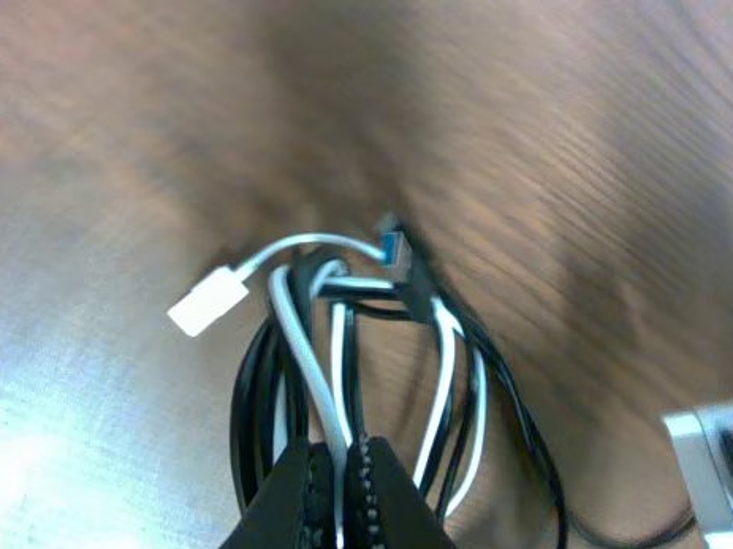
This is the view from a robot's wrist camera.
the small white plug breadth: 0.015 meters.
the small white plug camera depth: 0.196 meters.
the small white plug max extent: 0.028 meters.
